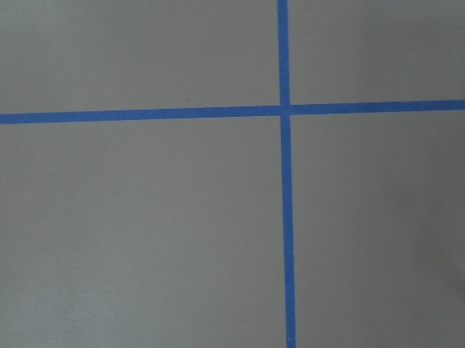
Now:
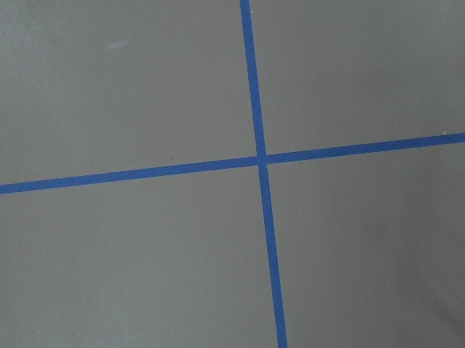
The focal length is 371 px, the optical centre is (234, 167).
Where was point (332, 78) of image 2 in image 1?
[371, 25]
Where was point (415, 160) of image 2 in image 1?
[449, 123]
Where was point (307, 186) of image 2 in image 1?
[331, 142]
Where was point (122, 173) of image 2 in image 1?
[130, 112]
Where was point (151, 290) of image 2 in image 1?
[154, 240]
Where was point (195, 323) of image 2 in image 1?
[199, 278]
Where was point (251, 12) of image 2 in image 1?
out of view
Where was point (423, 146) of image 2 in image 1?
[460, 109]
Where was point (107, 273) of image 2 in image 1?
[108, 219]
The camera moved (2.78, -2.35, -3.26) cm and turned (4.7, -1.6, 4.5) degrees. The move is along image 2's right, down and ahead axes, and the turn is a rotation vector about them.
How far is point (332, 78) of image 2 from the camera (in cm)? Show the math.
In image 1: (371, 25)
Lens distortion: small
Corrected for the turn = (371, 25) rotated by (-4.7, 1.6, -4.5) degrees = (369, 47)
Shift in x = 369 - 332 = 37 px
Pixels from centre = 369 - 234 = 135 px
Depth = (focal length * move right - pixels from centre * move ahead) / shift = (371 * 2.78 - 135 * (-3.26)) / 37 = (1031.38 - (-440.1)) / 37 = 1471.48 / 37 = 39.8 cm
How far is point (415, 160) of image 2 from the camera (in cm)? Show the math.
In image 1: (449, 123)
Lens distortion: small
Corrected for the turn = (449, 123) rotated by (-4.7, 1.6, -4.5) degrees = (458, 136)
Shift in x = 458 - 415 = 43 px
Pixels from centre = 458 - 234 = 224 px
Depth = (focal length * move right - pixels from centre * move ahead) / shift = (371 * 2.78 - 224 * (-3.26)) / 43 = (1031.38 - (-730.24)) / 43 = 1761.62 / 43 = 41.0 cm
